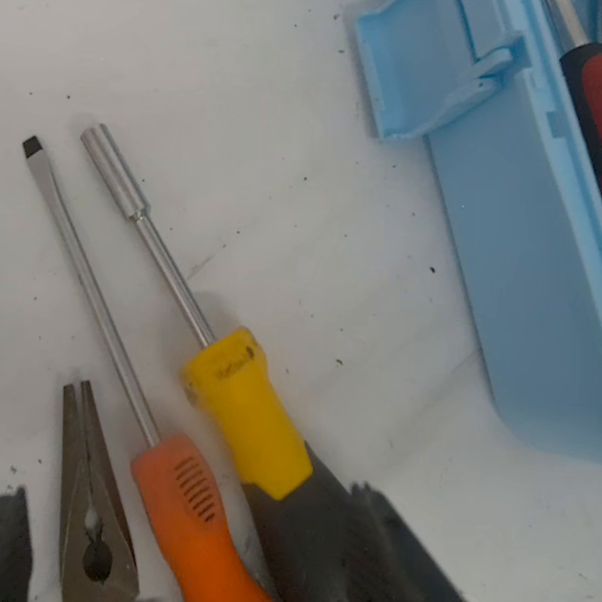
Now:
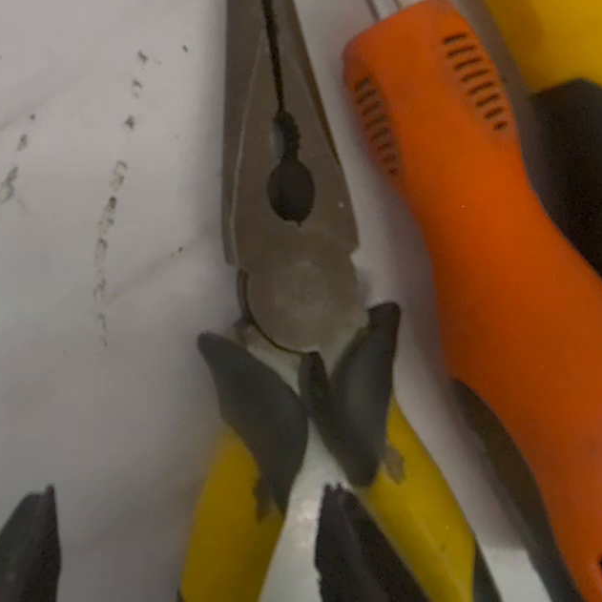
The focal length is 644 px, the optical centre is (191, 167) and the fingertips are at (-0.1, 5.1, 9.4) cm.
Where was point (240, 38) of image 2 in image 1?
[68, 463]
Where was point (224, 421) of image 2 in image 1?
out of view
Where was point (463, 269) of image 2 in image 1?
out of view
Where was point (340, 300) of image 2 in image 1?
out of view
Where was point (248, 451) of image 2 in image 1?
out of view
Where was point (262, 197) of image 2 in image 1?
[80, 568]
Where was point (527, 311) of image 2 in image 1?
out of view
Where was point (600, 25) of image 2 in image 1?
[262, 454]
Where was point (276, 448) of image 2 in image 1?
out of view
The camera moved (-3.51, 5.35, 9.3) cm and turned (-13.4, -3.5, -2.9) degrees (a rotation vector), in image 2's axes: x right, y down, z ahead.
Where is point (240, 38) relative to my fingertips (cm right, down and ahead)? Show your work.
Same point in image 1: (68, 463)
Lens distortion: small, but non-square pixels can throw off triangulation
Depth by eye ~ 11.0 cm
Right of the camera = (x - centre x) * depth / focal length = (240 - 191) * 11.0 / 644 = 0.8 cm
Down from the camera = (y - centre y) * depth / focal length = (38 - 167) * 11.0 / 644 = -2.2 cm
Offset = (right, down, depth) - fingertips = (0.8, -2.2, 11.0) - (-0.1, 5.1, 9.4) = (0.9, -7.3, 1.6) cm
Would the fingertips close on that exact spot? no
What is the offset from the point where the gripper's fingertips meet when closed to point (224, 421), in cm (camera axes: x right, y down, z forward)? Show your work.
Same point in image 1: out of view, so can't triangulate
Depth by eye ~ 10.4 cm
Right of the camera ~ 0.5 cm
Down from the camera ~ 3.8 cm
Offset = (right, down, depth) - fingertips = (0.5, 3.8, 10.4) - (-0.1, 5.1, 9.4) = (0.6, -1.3, 1.0) cm
Would the fingertips close on that exact spot? maybe
